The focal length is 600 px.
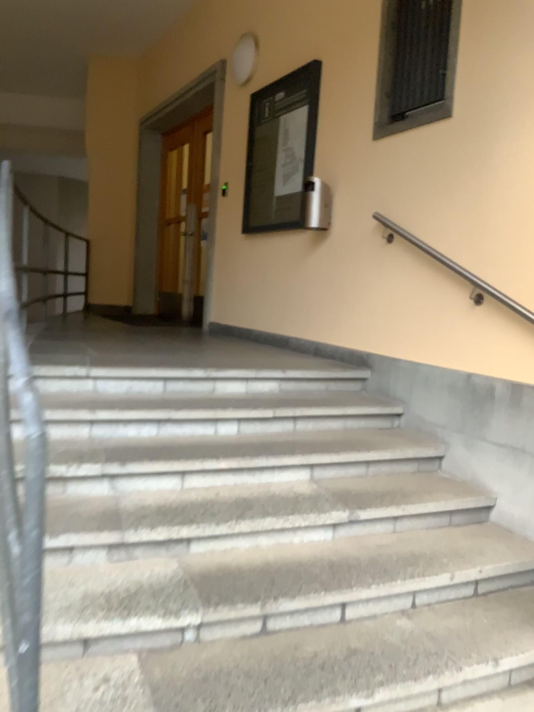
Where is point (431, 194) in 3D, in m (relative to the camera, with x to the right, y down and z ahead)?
(0.87, -0.81, 3.13)

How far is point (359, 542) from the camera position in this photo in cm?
242

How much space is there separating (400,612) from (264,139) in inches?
143

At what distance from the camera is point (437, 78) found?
3105mm

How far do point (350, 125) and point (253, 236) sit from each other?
53.0 inches

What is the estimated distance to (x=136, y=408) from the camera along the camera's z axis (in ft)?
9.48

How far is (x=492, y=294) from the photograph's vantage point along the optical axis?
277cm

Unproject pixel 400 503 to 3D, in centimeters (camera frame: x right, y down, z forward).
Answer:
(58, 67, 259)

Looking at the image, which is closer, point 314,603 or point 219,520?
point 314,603

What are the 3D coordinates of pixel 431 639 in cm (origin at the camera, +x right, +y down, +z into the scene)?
(57, 100, 205)

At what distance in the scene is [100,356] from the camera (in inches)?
132

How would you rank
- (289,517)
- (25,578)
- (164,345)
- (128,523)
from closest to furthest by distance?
(25,578) → (128,523) → (289,517) → (164,345)

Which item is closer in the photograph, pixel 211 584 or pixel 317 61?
pixel 211 584

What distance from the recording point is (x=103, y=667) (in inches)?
69.5

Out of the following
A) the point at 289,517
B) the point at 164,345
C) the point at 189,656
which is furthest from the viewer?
the point at 164,345

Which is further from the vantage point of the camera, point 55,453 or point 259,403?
point 259,403

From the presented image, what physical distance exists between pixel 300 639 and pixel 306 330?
246 centimetres

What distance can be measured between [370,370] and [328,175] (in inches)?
53.3

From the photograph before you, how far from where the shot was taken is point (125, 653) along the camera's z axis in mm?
1826

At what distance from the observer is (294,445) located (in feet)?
9.47

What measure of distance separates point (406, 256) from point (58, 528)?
224 cm

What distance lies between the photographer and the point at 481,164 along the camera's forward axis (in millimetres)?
2826

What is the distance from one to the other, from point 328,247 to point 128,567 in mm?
2521
